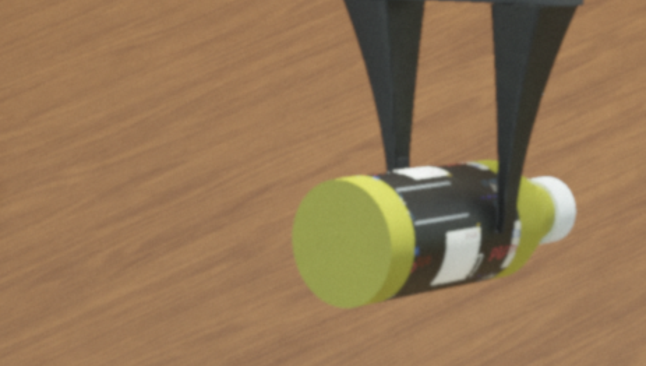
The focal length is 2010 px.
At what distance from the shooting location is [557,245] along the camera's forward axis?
1296mm

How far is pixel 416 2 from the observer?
2.921ft

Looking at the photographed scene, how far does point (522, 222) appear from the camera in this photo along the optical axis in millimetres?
875

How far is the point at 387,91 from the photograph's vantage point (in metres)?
0.89

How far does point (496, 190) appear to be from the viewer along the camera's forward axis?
0.87 m

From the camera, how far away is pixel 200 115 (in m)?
1.38

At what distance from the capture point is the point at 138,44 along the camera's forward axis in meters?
1.43
